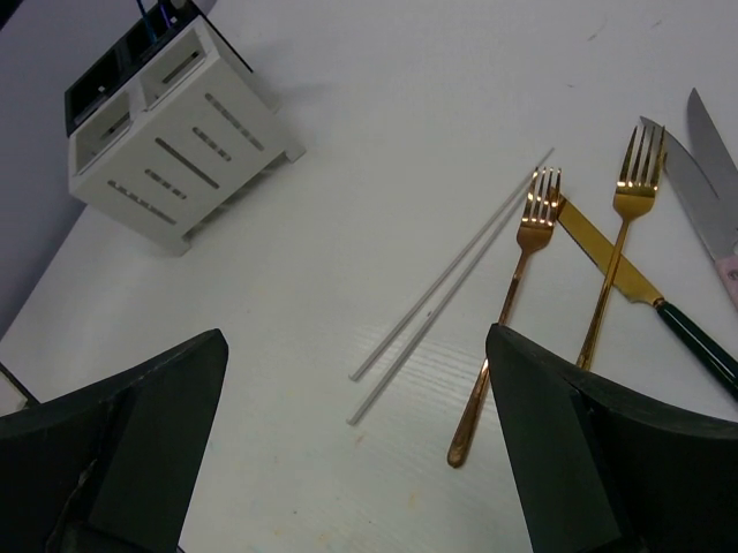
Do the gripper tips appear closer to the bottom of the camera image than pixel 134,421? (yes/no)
No.
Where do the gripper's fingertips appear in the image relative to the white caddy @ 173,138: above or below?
Below.
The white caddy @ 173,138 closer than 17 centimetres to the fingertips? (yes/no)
No.
